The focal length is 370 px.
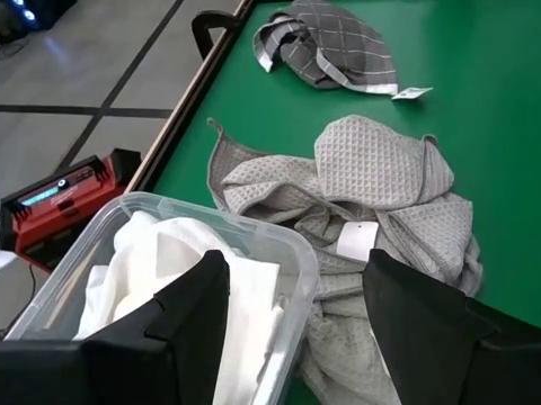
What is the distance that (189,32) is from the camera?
2518mm

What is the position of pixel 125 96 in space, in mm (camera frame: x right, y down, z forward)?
(-900, -660, 2235)

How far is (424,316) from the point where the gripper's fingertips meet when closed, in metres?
0.044

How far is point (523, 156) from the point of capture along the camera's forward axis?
0.422m

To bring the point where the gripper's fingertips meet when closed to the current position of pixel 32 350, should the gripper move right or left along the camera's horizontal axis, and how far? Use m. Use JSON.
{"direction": "left", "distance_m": 0.031}

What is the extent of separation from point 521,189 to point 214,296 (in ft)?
1.399

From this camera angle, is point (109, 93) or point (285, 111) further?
point (109, 93)

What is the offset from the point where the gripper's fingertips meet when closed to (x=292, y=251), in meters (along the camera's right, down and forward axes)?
(0.007, 0.012, 0.132)

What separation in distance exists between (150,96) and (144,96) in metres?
0.042

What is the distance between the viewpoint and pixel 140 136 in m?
1.970

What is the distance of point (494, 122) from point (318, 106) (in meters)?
0.228

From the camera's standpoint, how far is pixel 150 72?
2329 mm

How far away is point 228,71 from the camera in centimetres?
64.1

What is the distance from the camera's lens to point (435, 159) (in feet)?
1.322

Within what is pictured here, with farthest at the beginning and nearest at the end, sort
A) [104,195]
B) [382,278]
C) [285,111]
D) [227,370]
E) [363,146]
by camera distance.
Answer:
1. [104,195]
2. [285,111]
3. [363,146]
4. [227,370]
5. [382,278]

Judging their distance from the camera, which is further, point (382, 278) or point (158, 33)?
point (158, 33)

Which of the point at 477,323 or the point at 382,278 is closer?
the point at 477,323

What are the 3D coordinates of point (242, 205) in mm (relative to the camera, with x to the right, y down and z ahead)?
(-29, 3, 379)

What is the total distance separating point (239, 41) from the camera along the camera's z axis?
69.3 cm

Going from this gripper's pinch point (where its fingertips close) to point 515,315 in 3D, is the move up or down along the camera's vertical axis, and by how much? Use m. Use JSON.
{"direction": "down", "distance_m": 0.082}

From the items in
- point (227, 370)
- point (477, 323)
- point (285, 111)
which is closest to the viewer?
point (477, 323)

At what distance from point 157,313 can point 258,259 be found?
0.204 meters

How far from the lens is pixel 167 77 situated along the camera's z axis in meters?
2.255

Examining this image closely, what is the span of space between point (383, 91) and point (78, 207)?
1.067 m

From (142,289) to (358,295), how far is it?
0.639ft

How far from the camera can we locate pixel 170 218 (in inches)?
10.37

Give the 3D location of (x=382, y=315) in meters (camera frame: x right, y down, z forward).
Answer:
(0.028, 0.029, 0.092)
